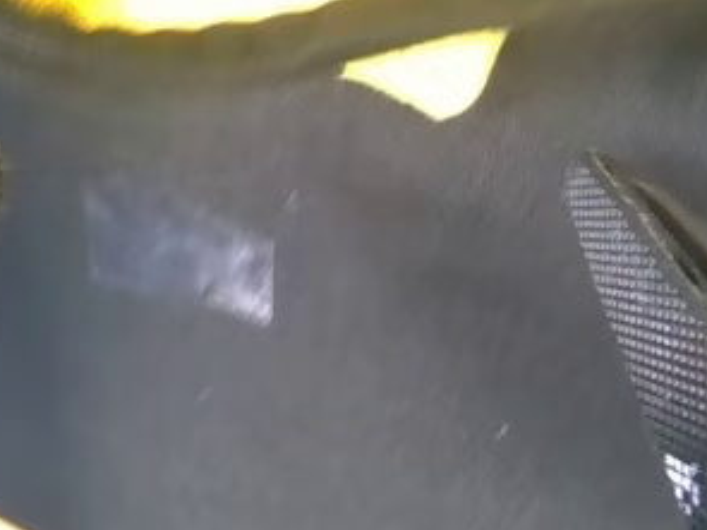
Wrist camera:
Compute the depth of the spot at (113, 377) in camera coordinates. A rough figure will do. 23 cm
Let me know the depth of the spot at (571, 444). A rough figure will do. 17 cm
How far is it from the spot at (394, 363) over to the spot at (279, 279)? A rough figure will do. 3 cm
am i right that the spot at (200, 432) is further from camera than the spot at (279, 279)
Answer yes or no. yes
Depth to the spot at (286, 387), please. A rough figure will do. 20 cm
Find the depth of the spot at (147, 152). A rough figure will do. 19 cm
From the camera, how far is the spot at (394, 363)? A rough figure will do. 18 cm
